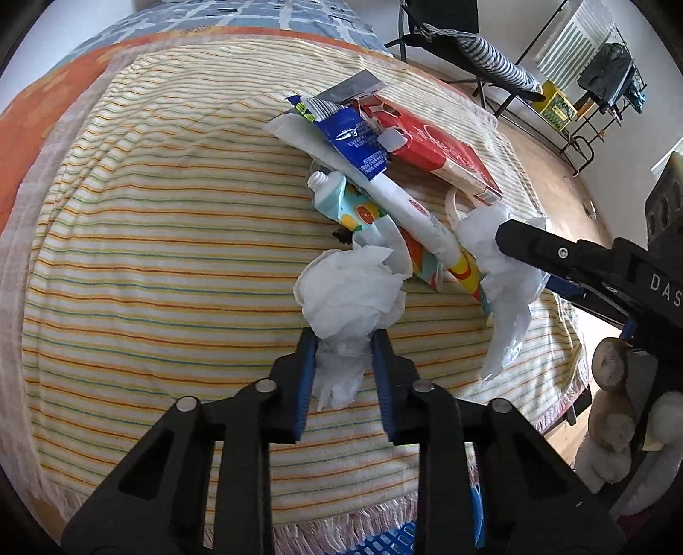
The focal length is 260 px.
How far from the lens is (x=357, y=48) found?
365 mm

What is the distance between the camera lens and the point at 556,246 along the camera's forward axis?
8.9cm

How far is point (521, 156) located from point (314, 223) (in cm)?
166.9

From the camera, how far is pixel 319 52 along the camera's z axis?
0.262 metres

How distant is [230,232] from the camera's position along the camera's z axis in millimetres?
136

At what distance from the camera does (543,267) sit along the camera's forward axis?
0.096 metres

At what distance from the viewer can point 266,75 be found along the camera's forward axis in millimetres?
205

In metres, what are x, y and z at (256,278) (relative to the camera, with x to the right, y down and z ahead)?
(-0.045, 0.005, 0.132)

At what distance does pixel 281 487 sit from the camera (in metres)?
0.094

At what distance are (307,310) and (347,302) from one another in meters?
0.018

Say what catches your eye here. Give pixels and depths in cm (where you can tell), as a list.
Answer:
- blue plastic basket (384, 540)
- long white tube (405, 209): 13.7 cm
- blue wrapper (354, 141): 13.6 cm
- striped blanket (149, 264): 11.3 cm
- crumpled white tissue (349, 294): 10.9 cm

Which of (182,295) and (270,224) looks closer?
(182,295)

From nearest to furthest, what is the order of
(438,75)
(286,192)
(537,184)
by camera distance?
(286,192) < (537,184) < (438,75)

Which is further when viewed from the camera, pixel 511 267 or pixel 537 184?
pixel 537 184

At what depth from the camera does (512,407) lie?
59 millimetres

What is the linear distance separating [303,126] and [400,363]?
127 millimetres

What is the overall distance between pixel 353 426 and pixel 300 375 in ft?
0.200

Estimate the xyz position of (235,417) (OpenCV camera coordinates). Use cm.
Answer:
(-3.0, 4.2, 6.1)
